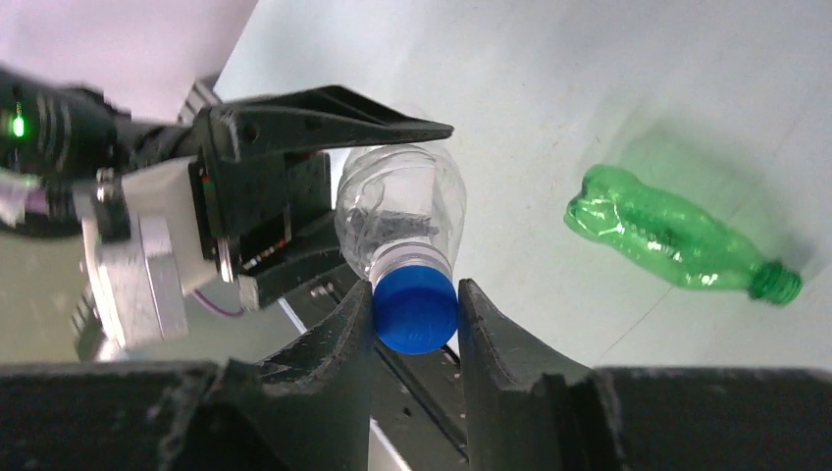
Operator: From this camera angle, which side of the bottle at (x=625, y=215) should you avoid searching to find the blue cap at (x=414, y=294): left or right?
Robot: right
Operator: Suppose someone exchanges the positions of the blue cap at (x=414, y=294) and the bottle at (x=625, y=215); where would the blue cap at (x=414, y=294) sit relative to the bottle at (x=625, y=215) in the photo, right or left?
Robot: right
